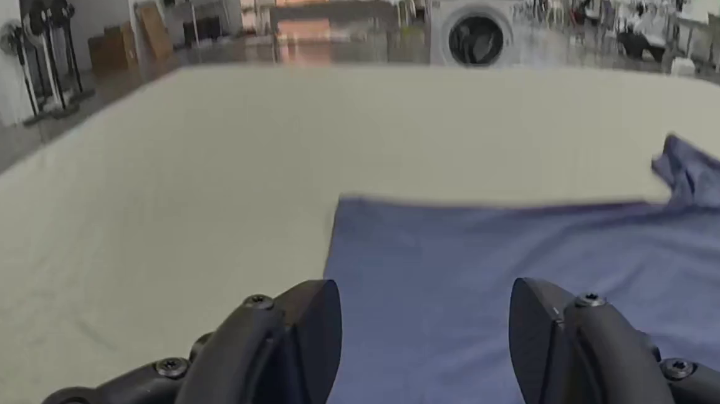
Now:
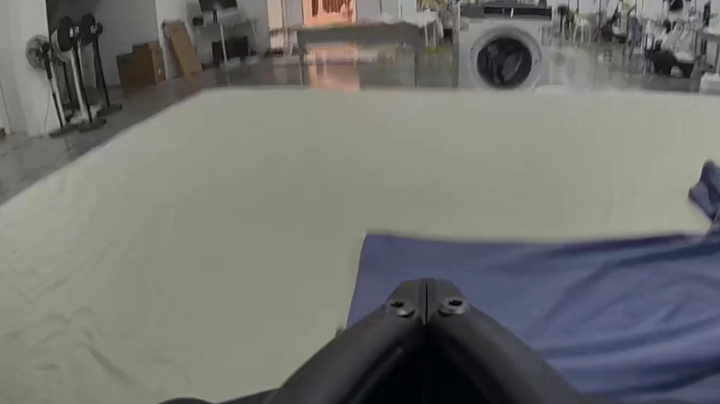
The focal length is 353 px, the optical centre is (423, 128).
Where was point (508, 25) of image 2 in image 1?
[481, 3]
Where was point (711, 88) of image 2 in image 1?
[682, 72]
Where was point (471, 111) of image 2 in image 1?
[442, 85]
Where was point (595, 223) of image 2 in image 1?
[558, 190]
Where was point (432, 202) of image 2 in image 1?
[402, 169]
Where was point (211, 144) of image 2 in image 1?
[186, 119]
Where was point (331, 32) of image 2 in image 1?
[304, 10]
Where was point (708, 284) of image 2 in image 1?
[669, 248]
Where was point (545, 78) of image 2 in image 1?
[517, 58]
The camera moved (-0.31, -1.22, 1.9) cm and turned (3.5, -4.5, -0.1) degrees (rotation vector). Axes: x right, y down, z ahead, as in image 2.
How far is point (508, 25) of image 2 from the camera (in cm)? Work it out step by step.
In image 1: (481, 3)
Lens distortion: small
Without the rotation = (481, 3) rotated by (-3.5, 4.5, 0.1) degrees = (509, 25)
Shift in x = 509 - 508 = 1 px, too small to triangulate
Depth ≈ 203.8 cm
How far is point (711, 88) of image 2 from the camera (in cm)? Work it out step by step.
In image 1: (682, 72)
Lens distortion: too large to triangulate
Depth ≈ 350.4 cm
